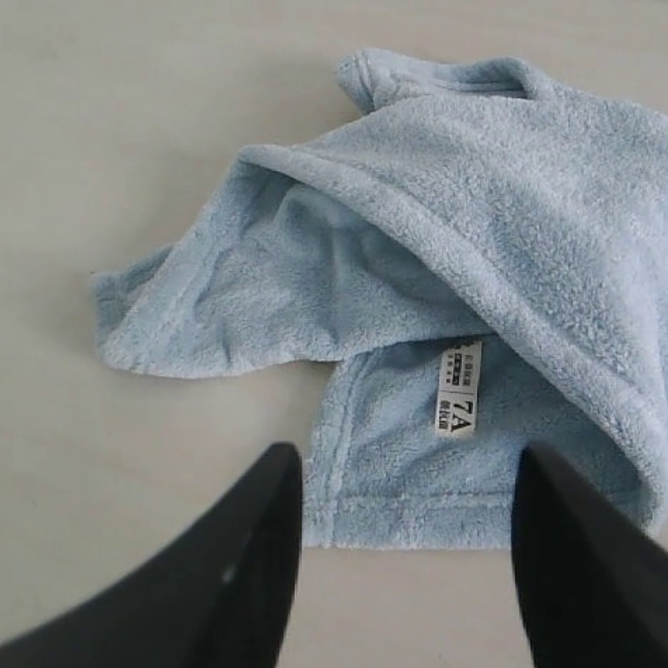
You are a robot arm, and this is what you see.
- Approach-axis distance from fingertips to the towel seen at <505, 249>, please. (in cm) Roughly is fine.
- Approximately 23 cm.
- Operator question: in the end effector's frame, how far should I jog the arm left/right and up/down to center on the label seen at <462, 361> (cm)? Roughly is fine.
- Right: 3 cm, down: 8 cm.
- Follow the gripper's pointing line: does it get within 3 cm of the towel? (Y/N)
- N.
